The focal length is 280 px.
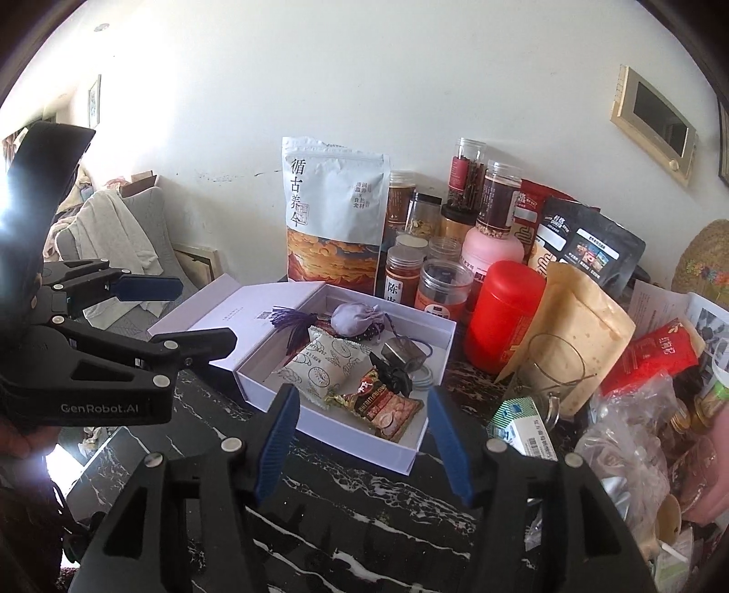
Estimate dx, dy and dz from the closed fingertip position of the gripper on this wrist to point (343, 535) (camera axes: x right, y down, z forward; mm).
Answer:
(-19, 183, 86)

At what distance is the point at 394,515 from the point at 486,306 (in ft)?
0.950

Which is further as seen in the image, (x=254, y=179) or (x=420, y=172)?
(x=254, y=179)

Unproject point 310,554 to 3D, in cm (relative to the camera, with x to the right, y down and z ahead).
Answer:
(-5.0, 23.3, 19.6)

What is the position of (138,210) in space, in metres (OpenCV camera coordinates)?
(-0.775, -0.361, 0.689)

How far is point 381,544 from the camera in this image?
0.685 ft

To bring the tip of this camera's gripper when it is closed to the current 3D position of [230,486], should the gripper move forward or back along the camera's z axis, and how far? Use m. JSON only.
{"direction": "back", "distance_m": 0.077}

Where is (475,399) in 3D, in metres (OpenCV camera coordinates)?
(0.161, 0.119, 0.362)

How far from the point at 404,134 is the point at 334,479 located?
1.944 feet

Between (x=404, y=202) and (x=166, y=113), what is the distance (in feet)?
3.224

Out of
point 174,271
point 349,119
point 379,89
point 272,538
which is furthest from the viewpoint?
point 174,271

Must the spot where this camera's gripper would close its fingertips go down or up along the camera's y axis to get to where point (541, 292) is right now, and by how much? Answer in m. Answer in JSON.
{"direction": "up", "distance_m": 0.066}

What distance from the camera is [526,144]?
0.386 m

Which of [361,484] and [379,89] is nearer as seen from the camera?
[361,484]

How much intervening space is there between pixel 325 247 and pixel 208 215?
2.126 ft

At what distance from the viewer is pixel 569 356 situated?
0.971 feet

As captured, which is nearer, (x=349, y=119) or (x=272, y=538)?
(x=272, y=538)

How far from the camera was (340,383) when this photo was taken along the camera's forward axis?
0.345m

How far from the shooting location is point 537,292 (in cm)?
31.2

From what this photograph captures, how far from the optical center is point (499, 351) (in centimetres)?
36.8

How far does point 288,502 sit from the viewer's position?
23.9 centimetres

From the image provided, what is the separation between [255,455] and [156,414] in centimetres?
5.7

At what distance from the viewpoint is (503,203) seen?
0.360 metres

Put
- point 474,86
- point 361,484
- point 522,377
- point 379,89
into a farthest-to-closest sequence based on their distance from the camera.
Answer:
point 379,89
point 474,86
point 522,377
point 361,484

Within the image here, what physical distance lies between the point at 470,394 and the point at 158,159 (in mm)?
1292

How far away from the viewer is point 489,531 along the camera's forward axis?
0.042 metres

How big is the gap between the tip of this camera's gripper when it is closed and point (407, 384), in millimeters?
194
